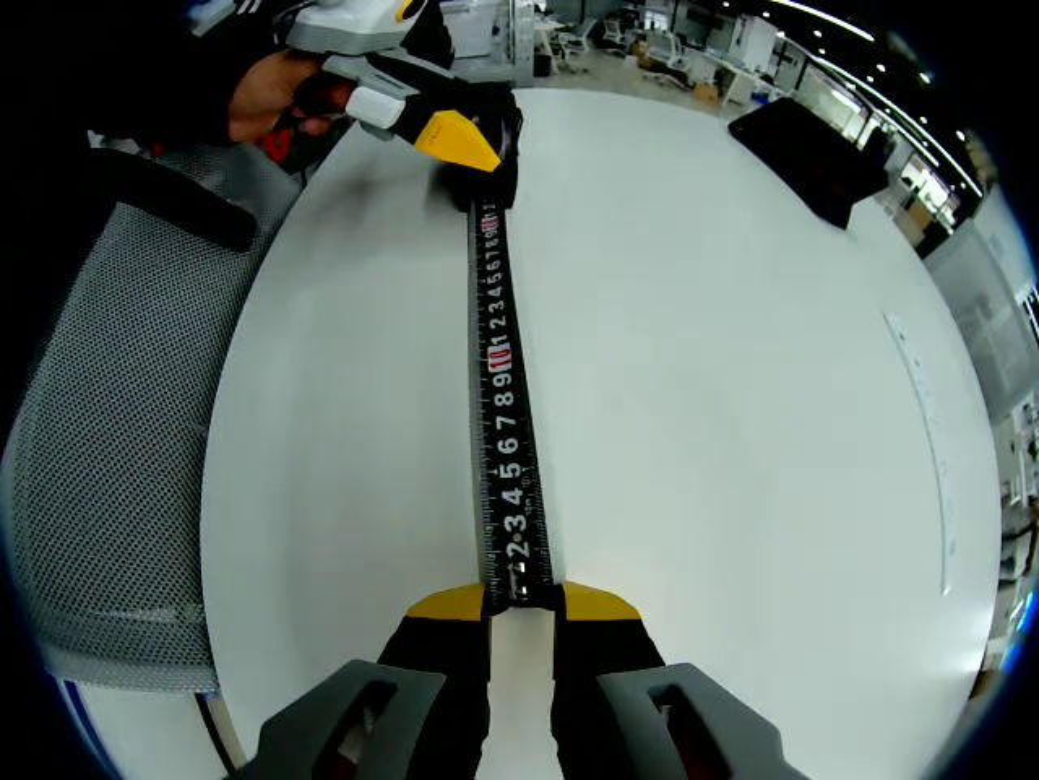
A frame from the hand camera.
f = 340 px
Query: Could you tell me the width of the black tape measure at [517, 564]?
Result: 0.9 in
